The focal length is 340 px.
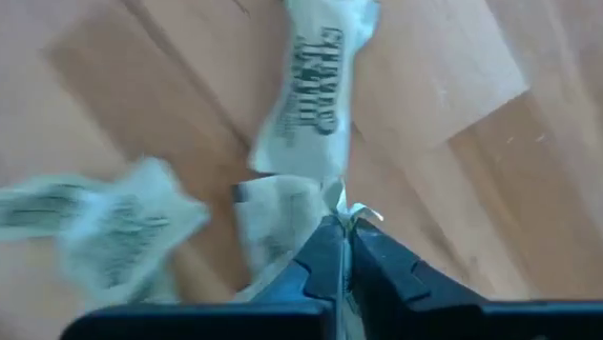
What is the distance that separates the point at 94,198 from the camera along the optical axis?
0.124 m

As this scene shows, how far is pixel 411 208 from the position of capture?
12.2 centimetres

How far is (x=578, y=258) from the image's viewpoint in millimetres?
121

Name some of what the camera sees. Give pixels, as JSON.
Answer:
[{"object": "cream packet", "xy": [344, 211]}]

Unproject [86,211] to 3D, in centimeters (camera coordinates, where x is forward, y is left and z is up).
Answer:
(12.4, 7.6, -1.5)

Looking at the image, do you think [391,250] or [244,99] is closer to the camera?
[391,250]

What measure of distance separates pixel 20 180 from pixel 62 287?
0.045 metres

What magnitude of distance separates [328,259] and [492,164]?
0.248ft

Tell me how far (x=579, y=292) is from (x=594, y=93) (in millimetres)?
74

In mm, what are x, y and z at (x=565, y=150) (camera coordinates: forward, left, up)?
(113, -91, 7)

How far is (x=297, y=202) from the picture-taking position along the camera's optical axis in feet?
0.384

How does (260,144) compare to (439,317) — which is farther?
(260,144)

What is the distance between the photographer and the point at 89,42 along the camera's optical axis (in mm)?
117

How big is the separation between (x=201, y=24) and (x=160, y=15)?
1.4 cm

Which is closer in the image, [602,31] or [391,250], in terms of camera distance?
[391,250]

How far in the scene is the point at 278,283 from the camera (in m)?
0.066

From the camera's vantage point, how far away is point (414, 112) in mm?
114

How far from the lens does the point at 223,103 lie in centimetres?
11.8
